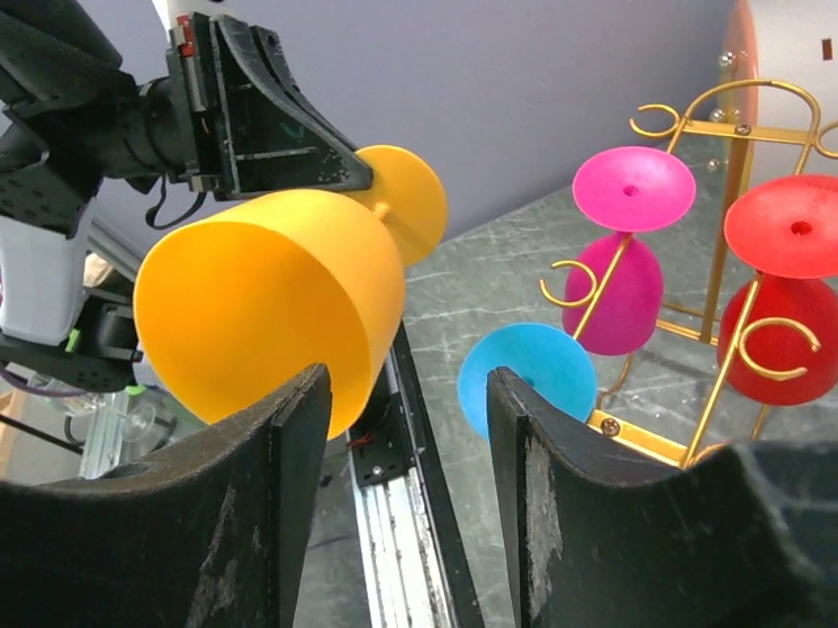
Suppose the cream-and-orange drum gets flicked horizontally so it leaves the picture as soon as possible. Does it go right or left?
Right.
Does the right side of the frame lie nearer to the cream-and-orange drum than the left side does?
Yes.
